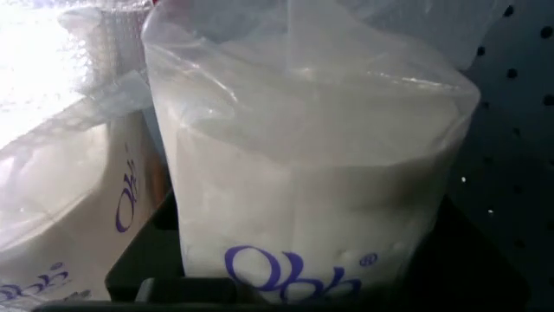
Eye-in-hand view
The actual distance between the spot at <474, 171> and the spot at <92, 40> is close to 271 millimetres.
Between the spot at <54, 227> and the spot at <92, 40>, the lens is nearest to the spot at <54, 227>.
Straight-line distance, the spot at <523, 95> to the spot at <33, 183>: 268 millimetres.
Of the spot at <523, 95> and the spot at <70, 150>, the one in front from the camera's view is the spot at <70, 150>.
